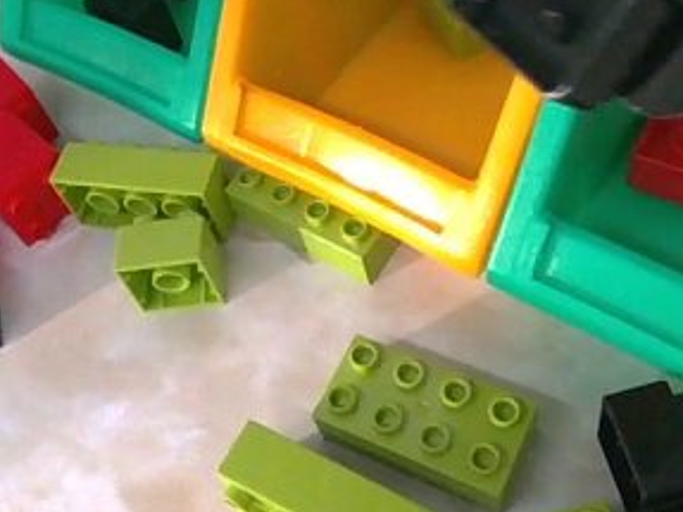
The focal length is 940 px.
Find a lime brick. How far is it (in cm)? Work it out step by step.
Position in the image: (403, 406)
Edge pixels: (333, 379), (520, 457)
Size in the image = sqrt((520 - 333)^2 + (457 - 379)^2) = 203 px
Real size ≈ 6.3 cm
Distance from the camera = focal length * real size / size in the image = 940 * 6.3 / 203 = 29.2 cm
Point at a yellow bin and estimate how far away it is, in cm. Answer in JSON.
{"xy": [339, 94], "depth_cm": 38.8}
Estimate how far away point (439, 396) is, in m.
0.291
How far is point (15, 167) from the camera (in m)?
0.360
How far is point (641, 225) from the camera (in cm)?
32.9
